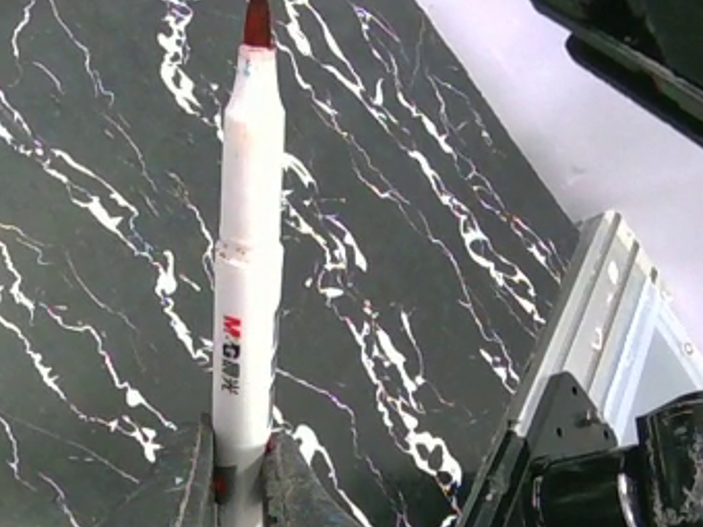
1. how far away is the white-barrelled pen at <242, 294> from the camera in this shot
Approx. 118 mm.
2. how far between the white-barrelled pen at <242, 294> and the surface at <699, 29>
Approx. 65 mm.
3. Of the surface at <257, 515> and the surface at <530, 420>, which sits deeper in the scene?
The surface at <530, 420>.
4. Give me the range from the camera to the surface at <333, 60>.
Approx. 496 mm.
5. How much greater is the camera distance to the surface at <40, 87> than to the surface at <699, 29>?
Approx. 240 mm.
